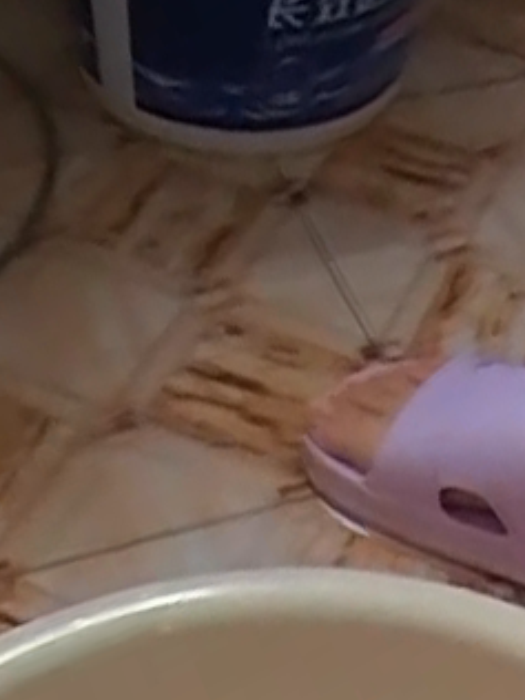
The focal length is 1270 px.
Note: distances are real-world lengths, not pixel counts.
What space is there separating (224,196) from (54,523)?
257 millimetres

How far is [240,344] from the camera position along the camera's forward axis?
689 millimetres

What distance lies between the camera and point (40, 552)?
0.59 metres

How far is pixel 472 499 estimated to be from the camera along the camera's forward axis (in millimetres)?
576

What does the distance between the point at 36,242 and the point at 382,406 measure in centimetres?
23.8

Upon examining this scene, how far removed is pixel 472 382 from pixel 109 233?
0.824 feet

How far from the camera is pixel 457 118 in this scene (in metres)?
0.84

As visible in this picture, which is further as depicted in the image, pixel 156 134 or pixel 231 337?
pixel 156 134

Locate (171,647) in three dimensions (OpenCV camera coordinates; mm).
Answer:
(-28, 95, 418)

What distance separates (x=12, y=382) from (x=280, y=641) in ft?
0.93

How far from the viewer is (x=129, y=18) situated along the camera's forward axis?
752mm

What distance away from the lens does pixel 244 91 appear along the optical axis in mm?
769

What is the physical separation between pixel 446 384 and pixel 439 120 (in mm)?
292

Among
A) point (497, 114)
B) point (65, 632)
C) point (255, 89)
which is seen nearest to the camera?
point (65, 632)

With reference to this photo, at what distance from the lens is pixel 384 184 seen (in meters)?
0.79

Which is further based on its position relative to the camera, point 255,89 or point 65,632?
point 255,89

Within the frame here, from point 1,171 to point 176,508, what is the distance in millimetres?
280

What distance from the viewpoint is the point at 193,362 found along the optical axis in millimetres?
689

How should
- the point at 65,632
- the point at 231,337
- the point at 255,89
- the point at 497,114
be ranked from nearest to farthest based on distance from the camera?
the point at 65,632 < the point at 231,337 < the point at 255,89 < the point at 497,114

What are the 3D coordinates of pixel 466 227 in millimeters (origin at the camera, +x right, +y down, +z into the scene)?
(125, -75, 771)

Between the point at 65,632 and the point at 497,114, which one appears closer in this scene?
the point at 65,632

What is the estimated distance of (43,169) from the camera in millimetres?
807

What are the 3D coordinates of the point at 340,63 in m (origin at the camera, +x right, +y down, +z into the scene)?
(0.047, -0.175, 0.768)
